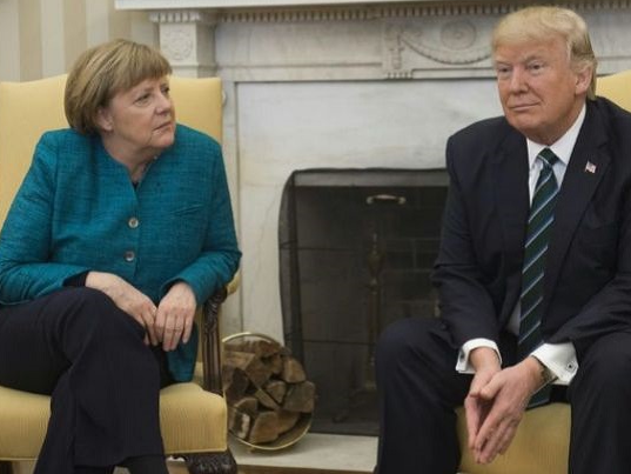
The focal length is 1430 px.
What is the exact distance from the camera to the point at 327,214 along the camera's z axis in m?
4.29

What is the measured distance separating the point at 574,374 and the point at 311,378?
194 cm

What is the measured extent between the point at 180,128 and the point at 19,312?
0.52m

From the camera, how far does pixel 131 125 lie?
110 inches

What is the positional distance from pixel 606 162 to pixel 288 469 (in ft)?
5.00

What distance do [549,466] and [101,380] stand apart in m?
0.80

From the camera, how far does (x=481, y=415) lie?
7.92ft

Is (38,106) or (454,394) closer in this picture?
(454,394)

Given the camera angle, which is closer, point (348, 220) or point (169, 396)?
point (169, 396)

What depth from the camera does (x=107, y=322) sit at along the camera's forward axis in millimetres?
2592

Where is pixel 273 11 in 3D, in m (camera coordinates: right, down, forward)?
(-0.12, -0.66, 4.16)

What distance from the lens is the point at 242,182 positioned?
4.32 meters

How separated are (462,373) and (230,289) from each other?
669 mm

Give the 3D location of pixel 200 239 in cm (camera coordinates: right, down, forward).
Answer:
(-23, 0, 288)

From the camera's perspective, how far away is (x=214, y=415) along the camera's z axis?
264cm

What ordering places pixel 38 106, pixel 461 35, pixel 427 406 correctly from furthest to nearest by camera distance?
pixel 461 35
pixel 38 106
pixel 427 406

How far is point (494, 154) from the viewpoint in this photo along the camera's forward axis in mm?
2681

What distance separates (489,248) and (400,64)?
1554 millimetres

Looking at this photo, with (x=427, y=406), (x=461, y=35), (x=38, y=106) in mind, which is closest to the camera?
(x=427, y=406)

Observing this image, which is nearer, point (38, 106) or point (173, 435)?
point (173, 435)

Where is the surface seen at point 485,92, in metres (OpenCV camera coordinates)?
(0.49, -0.41, 4.09)

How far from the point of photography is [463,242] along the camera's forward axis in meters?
2.68

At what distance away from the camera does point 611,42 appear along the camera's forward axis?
3.96 meters
